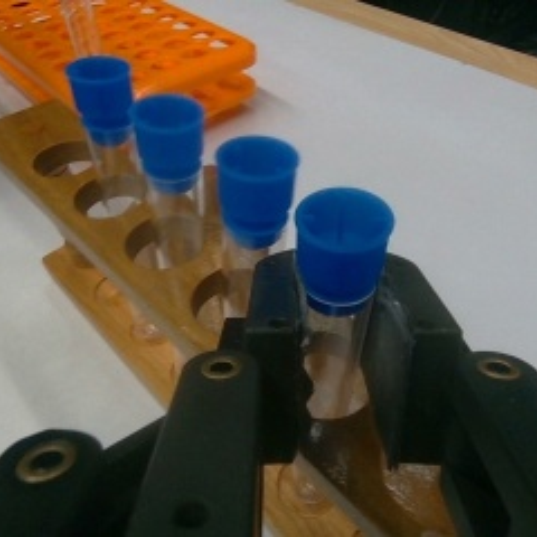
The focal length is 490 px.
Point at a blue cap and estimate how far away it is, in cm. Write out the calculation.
Position in the image: (256, 159)
Edge pixels: (258, 137), (258, 247)
Span in pixels = 247 - 137 = 110 px
True span: about 1.9 cm
Distance from the camera = focal length * true span / span in pixels = 490 * 1.9 / 110 = 8.5 cm
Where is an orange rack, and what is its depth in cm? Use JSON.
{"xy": [186, 57], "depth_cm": 31.7}
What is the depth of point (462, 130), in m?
0.33
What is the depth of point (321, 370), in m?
0.09
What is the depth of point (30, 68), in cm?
30.5
